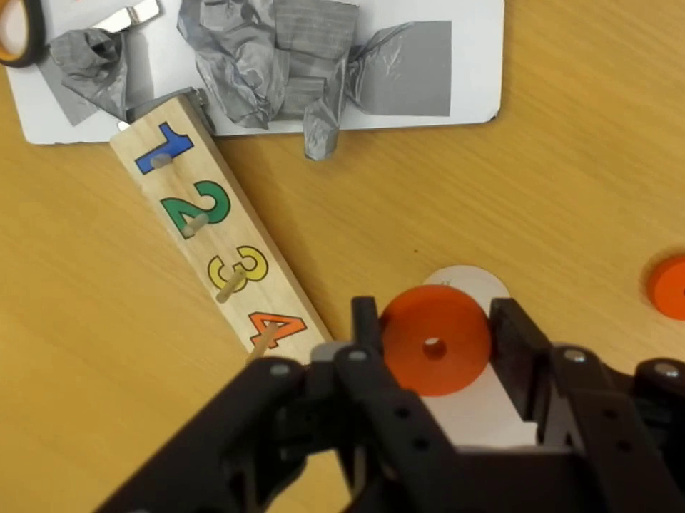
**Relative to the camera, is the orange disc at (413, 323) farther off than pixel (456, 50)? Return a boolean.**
False

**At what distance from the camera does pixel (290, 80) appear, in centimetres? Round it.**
About 28cm from the camera.

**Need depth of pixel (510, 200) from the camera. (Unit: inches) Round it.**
Depth: 12in.

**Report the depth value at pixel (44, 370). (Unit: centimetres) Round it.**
I'd estimate 40cm.

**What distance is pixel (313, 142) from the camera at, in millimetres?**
Roughly 277mm.

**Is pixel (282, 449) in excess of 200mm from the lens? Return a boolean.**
False

